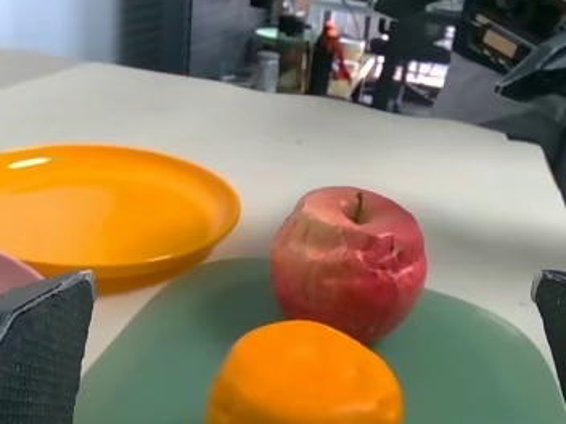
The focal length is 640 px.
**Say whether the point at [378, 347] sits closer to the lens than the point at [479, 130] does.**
yes

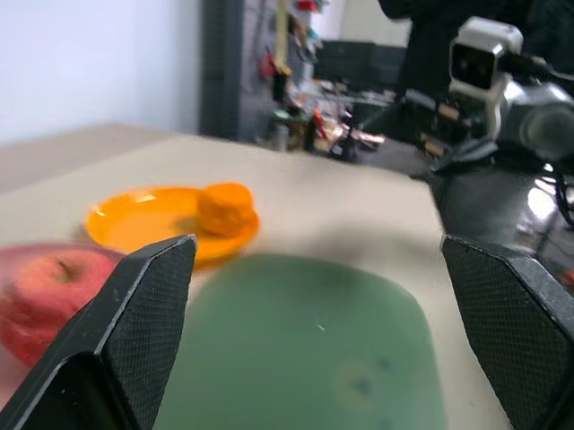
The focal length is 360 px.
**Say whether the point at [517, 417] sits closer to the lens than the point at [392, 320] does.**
yes

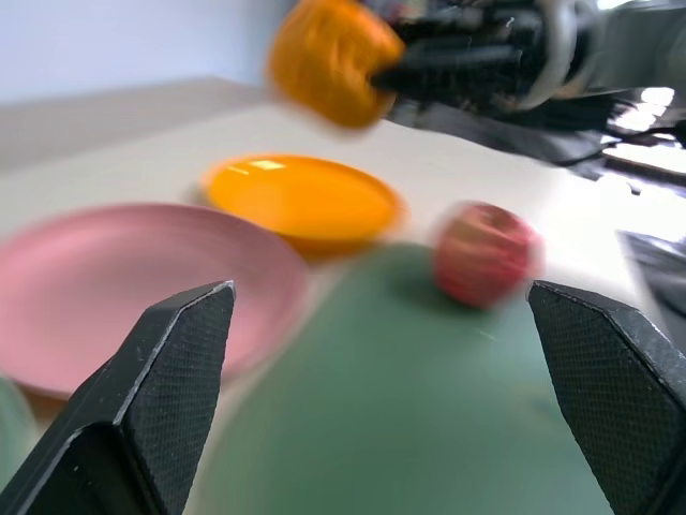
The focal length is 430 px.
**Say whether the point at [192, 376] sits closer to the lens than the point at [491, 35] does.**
yes

